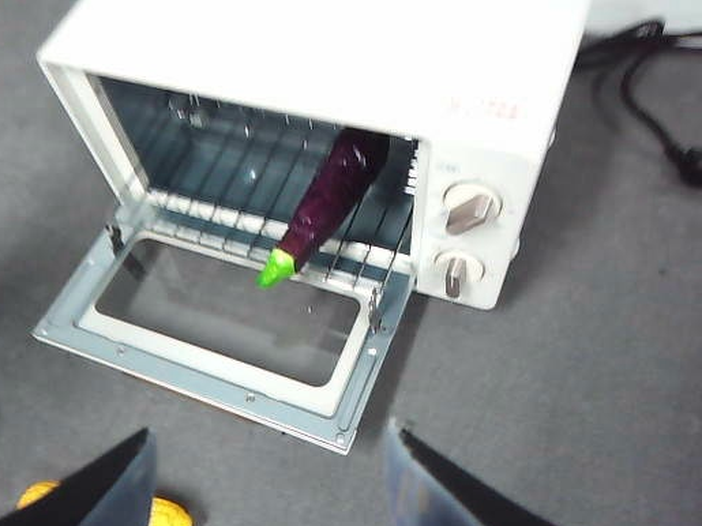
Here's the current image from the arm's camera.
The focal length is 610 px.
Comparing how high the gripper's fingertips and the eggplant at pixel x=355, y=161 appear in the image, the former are lower.
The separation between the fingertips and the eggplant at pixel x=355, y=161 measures 15 in.
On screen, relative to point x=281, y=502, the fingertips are higher.
